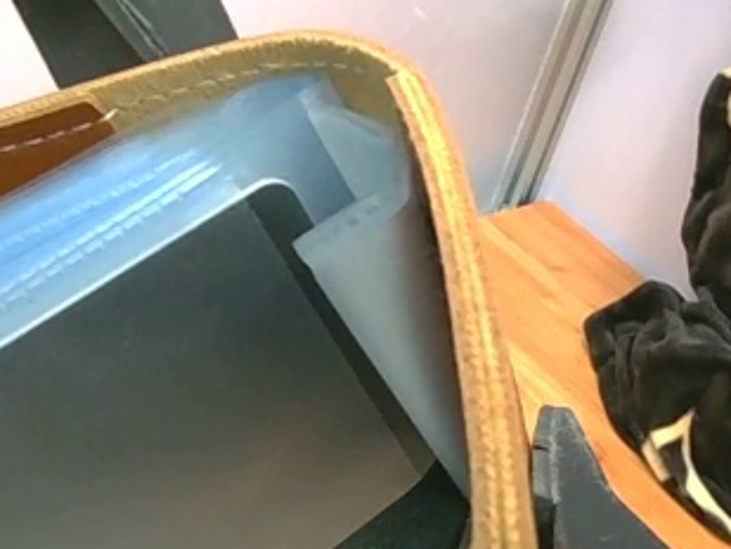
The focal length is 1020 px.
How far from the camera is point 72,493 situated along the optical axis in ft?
0.390

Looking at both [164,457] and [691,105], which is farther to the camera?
[691,105]

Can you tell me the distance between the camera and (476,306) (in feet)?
0.309

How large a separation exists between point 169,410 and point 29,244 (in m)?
0.022

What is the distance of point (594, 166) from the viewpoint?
1030mm

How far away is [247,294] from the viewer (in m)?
0.113

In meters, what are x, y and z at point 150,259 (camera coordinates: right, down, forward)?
(-0.021, -0.001, 0.108)

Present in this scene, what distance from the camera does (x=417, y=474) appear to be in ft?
0.428

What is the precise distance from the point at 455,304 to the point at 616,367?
0.761 m

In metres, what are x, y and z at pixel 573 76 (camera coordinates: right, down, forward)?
(0.210, -0.199, 1.011)

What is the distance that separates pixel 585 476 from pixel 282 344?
3.7cm

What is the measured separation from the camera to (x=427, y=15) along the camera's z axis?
33.78 inches

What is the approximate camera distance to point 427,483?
110 mm

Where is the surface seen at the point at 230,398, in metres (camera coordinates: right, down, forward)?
(-0.014, 0.014, 0.119)

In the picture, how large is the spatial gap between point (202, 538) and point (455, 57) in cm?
82.4

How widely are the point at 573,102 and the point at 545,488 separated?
3.166 feet

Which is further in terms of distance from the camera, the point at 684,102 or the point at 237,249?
the point at 684,102

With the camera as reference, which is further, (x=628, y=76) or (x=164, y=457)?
(x=628, y=76)

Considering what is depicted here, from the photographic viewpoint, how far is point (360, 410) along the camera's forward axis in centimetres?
12.5

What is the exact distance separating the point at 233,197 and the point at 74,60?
2.12 inches

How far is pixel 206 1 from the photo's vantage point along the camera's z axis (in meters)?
0.137
